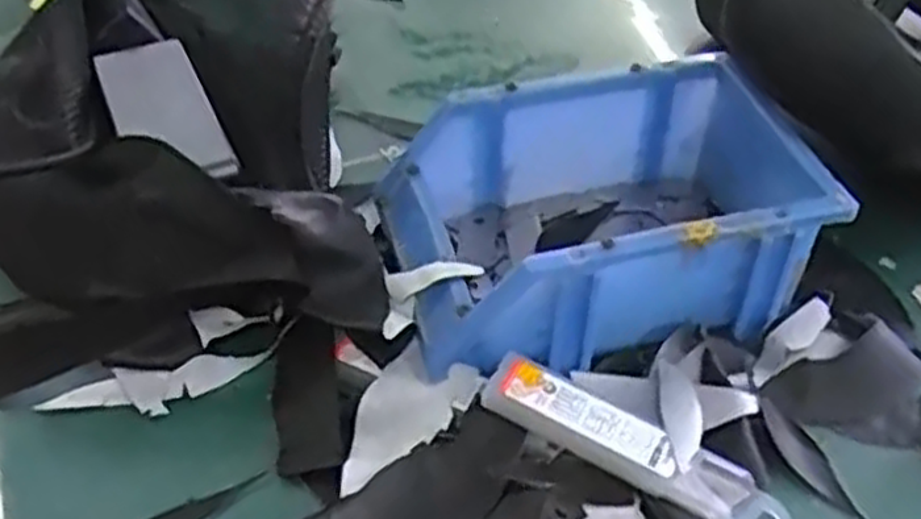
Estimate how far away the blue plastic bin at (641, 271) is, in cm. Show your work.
Opposite edges: (398, 262), (843, 186)
Actual size ≈ 20.4 cm
Size in pixels = √((843 − 398)² + (262 − 186)²) = 451 px
Focal length ≈ 940 px
Depth = focal length × actual size ÷ size in pixels = 940 × 20.4 ÷ 451 = 42.5 cm
